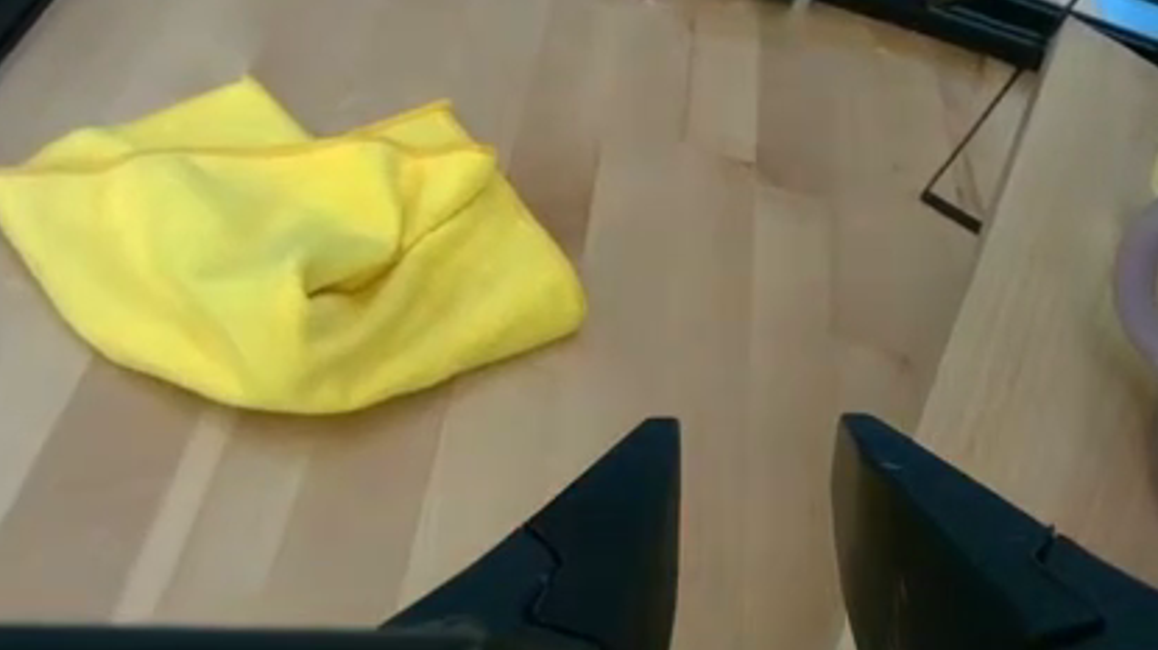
Query: Wider than 30 cm? I mean the yellow cloth seen at (297, 271). Answer yes or no.
Result: No
